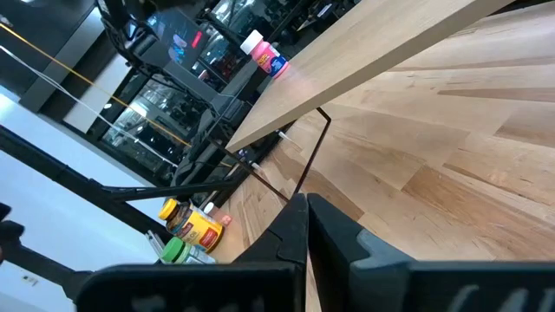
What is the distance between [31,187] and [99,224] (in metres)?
0.570

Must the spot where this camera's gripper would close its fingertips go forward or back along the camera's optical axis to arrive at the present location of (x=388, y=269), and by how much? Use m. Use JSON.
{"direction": "back", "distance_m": 0.066}

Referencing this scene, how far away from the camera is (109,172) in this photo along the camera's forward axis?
263.3cm

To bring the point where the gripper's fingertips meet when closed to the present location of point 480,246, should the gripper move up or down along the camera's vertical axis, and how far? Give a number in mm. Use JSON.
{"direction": "down", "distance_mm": 49}

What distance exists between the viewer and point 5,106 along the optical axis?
7.710 feet

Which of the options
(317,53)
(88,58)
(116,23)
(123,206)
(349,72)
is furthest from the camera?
(88,58)

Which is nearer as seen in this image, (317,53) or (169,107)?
(317,53)

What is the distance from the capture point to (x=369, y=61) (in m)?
0.215

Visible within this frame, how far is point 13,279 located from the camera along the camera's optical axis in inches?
79.37

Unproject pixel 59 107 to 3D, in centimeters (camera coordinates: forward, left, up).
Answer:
(268.7, 215.5, 47.1)

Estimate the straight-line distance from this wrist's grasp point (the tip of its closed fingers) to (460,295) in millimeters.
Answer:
74

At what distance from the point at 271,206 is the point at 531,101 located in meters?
0.396

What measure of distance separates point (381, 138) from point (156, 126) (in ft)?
9.524

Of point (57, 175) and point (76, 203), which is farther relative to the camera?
point (76, 203)

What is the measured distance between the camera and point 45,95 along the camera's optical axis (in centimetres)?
262.2

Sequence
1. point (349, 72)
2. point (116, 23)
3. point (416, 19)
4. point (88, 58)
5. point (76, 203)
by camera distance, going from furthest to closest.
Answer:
point (88, 58) > point (76, 203) > point (116, 23) > point (349, 72) > point (416, 19)

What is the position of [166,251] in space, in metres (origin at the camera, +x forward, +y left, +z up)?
(0.509, 0.211, -0.172)

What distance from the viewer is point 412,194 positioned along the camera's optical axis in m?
0.293

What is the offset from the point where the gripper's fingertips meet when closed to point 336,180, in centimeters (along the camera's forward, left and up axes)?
(30.8, -6.8, -1.7)

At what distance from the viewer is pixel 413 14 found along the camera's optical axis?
0.679 feet

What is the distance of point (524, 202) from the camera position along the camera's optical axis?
209 mm

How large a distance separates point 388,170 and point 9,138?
789 mm

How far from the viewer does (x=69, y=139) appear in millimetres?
2544

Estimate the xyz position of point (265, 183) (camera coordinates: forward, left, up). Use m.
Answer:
(0.572, 0.036, -0.053)

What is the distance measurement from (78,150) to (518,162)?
3.106m

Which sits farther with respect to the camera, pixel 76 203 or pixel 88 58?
pixel 88 58

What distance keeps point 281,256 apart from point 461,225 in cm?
23.0
